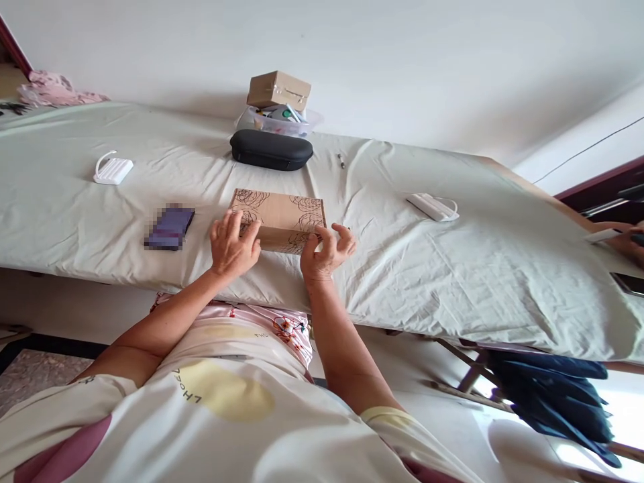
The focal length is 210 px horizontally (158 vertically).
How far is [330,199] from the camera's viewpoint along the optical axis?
732 mm

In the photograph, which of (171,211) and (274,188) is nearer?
(171,211)

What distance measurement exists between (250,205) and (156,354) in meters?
0.379

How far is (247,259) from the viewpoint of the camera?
35.6 centimetres

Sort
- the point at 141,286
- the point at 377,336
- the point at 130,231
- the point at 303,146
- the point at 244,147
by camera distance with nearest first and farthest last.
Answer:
the point at 141,286 < the point at 130,231 < the point at 244,147 < the point at 303,146 < the point at 377,336

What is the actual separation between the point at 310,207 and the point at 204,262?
10.98 inches

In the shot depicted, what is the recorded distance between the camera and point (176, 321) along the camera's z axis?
0.267 metres

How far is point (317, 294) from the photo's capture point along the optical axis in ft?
1.366

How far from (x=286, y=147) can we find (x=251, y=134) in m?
0.133

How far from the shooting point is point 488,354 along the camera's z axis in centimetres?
94.1

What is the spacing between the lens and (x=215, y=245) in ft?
1.127

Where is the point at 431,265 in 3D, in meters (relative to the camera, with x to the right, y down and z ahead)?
(0.247, 0.078, 0.672)

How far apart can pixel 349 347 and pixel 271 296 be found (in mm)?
158

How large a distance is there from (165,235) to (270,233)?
23.1cm

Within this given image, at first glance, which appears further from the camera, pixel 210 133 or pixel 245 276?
pixel 210 133

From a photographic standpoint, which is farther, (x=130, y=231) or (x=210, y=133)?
(x=210, y=133)

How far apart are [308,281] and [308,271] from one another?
2.8cm

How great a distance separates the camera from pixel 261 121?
0.869 m

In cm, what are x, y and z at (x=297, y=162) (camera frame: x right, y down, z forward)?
(-8.4, -36.5, 77.0)

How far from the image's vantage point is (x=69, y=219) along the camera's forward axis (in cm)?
31.5

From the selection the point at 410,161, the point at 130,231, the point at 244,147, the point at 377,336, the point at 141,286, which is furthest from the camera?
the point at 410,161

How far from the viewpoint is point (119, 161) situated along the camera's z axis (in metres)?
0.469

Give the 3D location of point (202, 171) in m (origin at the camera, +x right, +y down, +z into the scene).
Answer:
(-0.378, -0.312, 0.621)
